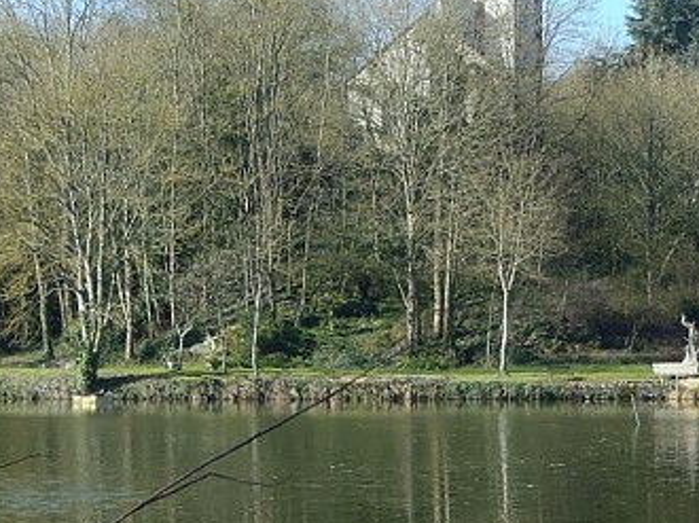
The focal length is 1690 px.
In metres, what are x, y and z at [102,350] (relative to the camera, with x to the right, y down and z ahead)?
(-7.39, 2.67, 51.07)

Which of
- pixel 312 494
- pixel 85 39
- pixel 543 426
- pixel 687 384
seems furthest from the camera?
pixel 85 39

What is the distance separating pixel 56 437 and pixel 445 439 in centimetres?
792

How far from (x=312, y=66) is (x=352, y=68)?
1342mm

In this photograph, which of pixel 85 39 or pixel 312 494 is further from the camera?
pixel 85 39

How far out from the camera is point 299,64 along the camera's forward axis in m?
53.2

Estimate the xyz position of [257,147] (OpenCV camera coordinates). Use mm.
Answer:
(-2794, -3472, 51788)

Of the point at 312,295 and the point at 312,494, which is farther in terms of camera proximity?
the point at 312,295

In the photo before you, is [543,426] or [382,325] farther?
[382,325]

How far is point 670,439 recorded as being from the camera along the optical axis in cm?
3315

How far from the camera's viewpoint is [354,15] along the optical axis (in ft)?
180

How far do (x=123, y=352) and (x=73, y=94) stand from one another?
828 centimetres

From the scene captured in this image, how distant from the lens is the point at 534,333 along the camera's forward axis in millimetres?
50189

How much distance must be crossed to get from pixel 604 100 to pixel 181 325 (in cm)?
1572

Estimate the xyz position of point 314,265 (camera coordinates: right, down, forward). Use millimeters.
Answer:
(-1092, 135, 53199)

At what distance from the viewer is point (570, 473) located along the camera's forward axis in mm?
27176

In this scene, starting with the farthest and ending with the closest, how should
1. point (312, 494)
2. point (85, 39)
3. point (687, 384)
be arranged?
point (85, 39) → point (687, 384) → point (312, 494)

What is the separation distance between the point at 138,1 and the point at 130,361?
12920 mm

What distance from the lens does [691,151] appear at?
53.9 meters

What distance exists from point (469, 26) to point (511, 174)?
5835mm

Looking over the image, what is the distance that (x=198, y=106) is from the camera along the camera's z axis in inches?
2074

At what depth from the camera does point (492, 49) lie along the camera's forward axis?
173 feet

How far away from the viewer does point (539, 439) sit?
3303 cm
